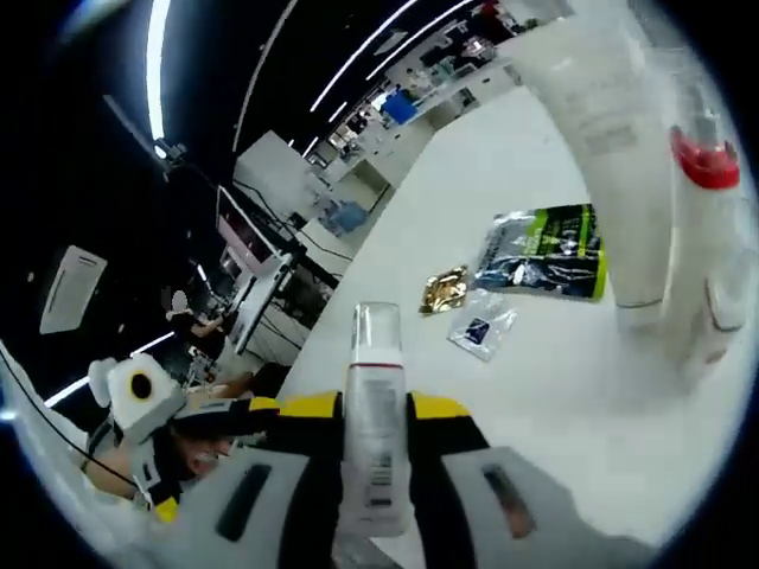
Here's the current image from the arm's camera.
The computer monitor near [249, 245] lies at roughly 62.2 cm from the camera.
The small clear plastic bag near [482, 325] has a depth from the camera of 22.3 cm.
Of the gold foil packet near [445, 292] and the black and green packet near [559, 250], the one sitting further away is the gold foil packet.
